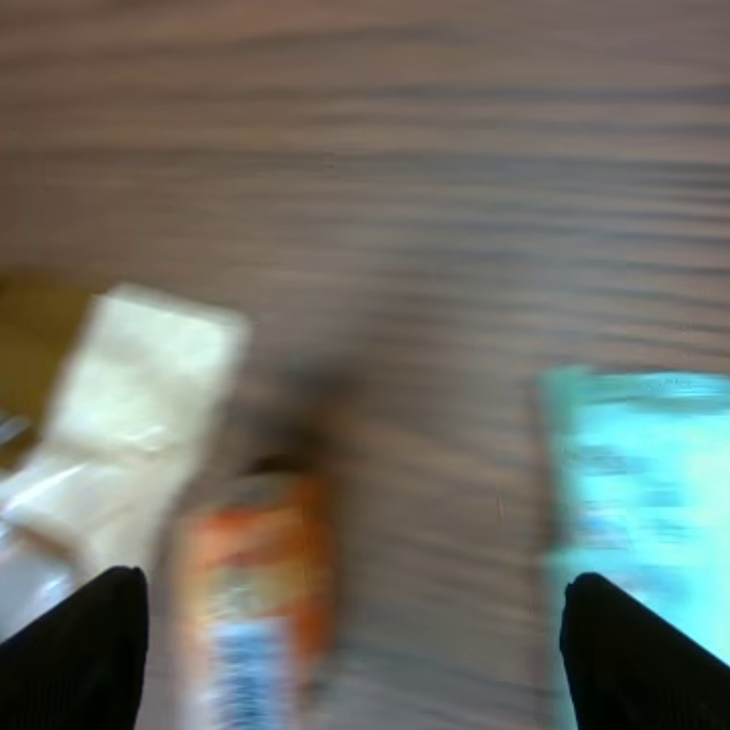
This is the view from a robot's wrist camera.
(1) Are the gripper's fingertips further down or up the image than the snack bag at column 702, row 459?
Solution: The gripper's fingertips are further down in the image.
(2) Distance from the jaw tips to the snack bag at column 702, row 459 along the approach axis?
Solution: 3.0 in more.
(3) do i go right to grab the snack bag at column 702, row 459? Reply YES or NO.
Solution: YES.
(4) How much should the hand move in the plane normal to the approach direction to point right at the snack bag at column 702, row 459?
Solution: The gripper should go 3.5 in right and 1.0 in down.
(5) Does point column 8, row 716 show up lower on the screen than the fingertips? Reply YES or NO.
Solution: YES.
